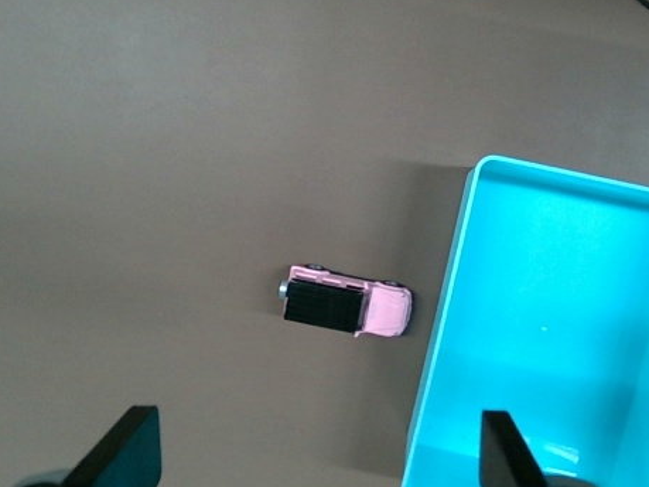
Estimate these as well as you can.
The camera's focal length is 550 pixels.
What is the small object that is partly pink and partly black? It is a toy car that looks like a jeep.
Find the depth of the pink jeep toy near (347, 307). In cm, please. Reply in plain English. From where the picture was taken, the pink jeep toy near (347, 307) is about 51.3 cm away.
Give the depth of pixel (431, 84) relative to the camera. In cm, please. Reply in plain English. Along the camera's viewing axis, pixel (431, 84) is 52.2 cm out.
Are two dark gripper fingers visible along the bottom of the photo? Yes, two of them.
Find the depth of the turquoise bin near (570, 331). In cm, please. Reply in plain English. From where the picture was taken, the turquoise bin near (570, 331) is about 53.8 cm away.
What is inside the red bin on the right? The bin on the right is bright blue, not red, and it looks empty.
